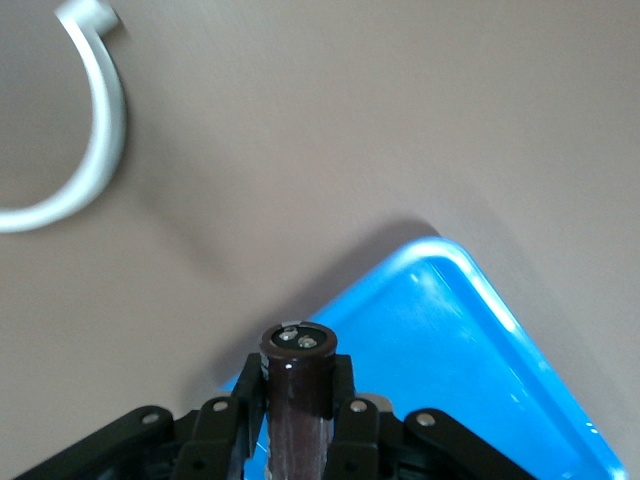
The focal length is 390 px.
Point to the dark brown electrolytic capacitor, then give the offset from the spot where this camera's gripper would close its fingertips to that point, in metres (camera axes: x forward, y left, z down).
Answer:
[298, 350], offset (-0.023, -0.001, -0.023)

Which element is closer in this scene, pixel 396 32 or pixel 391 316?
pixel 396 32

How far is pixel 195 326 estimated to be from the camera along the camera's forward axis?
309mm

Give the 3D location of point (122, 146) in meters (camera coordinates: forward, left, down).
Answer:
(0.269, 0.140, -0.068)

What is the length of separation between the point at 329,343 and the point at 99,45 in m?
0.239

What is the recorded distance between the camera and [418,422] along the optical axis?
4.26 inches

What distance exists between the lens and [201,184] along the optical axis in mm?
281

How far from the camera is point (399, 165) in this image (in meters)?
0.289

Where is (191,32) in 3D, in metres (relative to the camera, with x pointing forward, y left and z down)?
(0.256, 0.088, -0.141)

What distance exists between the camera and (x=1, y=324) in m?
0.296

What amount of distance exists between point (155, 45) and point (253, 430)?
0.817 feet

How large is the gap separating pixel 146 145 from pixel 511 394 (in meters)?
0.364

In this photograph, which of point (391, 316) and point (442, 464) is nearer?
point (442, 464)

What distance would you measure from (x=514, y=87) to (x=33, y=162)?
1.140 ft

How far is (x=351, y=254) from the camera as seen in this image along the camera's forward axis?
0.303m

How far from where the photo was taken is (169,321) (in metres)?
0.306

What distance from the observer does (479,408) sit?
0.345m

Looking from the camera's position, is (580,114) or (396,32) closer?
(396,32)
